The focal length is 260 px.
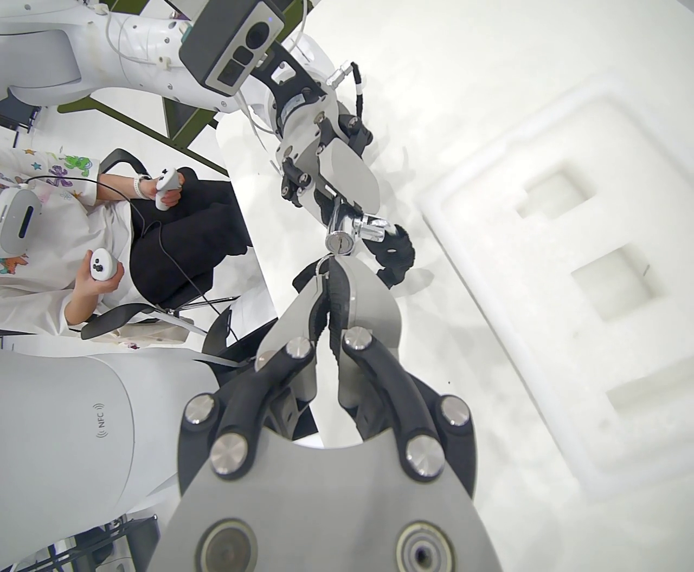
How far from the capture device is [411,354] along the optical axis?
0.308 metres

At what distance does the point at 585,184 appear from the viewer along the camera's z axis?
0.681 feet

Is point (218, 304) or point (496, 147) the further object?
point (218, 304)

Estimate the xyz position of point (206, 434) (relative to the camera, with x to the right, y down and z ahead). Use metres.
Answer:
(-0.031, 0.038, 0.063)

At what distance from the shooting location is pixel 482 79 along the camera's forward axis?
0.931 feet

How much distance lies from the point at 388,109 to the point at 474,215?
0.207 metres

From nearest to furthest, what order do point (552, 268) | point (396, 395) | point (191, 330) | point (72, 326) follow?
point (396, 395) < point (552, 268) < point (72, 326) < point (191, 330)

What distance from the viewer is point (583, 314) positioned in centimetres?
20.2

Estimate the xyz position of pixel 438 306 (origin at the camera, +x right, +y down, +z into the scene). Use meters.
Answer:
(0.121, 0.032, 0.295)

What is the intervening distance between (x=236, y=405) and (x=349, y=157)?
172 millimetres

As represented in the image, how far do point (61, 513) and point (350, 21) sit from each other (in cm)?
74.4

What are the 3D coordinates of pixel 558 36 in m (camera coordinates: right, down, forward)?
(0.248, -0.266, 0.243)

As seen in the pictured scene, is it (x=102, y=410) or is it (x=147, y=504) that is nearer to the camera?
(x=102, y=410)

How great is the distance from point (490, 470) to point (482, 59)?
46.3 cm

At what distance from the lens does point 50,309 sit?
666 mm

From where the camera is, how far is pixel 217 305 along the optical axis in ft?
3.297

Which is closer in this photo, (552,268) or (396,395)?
(396,395)

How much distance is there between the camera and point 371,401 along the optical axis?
8.0 centimetres

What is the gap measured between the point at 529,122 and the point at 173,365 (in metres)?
0.561

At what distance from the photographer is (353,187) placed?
0.179 m

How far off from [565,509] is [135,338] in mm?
1124

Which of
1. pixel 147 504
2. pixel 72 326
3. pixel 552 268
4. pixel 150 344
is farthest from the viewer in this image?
pixel 150 344

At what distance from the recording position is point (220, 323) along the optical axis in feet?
2.874
